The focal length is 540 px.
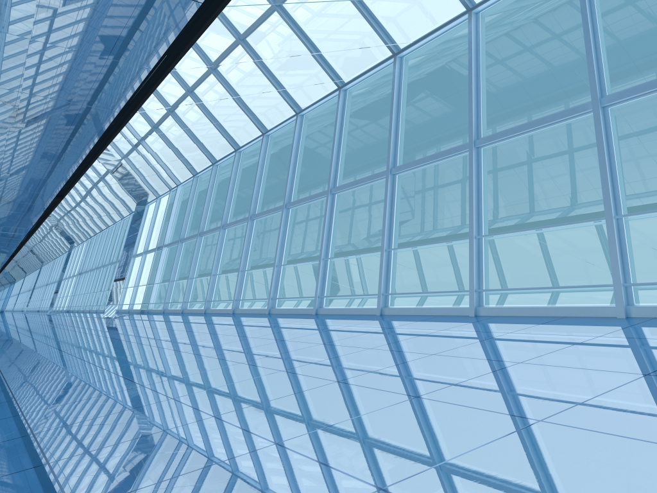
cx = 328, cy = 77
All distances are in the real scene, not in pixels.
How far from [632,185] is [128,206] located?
51335 millimetres

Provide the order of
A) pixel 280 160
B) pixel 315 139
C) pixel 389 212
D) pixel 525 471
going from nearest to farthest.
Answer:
pixel 525 471
pixel 389 212
pixel 280 160
pixel 315 139

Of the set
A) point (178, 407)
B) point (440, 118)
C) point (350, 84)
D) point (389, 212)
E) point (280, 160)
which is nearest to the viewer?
point (178, 407)

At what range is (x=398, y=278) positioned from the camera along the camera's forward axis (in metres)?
41.9

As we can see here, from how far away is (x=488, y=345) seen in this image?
4.87 metres

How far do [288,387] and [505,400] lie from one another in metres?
1.85

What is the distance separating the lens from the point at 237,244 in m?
33.3

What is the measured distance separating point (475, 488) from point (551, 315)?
4.45 meters

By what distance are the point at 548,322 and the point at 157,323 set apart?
10.5 metres

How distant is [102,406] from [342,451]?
2838mm

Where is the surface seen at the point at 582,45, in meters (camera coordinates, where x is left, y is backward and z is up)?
(-27.72, -59.18, 3.40)

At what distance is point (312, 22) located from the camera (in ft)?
23.3

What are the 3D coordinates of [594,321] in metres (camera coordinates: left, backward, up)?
(-2.60, -5.32, -2.39)

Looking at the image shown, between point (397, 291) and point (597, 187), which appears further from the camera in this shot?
point (597, 187)

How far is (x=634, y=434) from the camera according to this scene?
2402 millimetres

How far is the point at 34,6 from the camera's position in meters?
5.78

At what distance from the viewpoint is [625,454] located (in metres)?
2.21

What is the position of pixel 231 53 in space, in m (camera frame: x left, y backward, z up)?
(1.31, -7.35, 0.32)

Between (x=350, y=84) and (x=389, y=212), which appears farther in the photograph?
(x=350, y=84)

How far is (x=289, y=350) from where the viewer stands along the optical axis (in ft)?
20.3

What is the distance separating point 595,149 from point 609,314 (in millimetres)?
56788

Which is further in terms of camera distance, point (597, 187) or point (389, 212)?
point (597, 187)

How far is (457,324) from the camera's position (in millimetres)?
6354
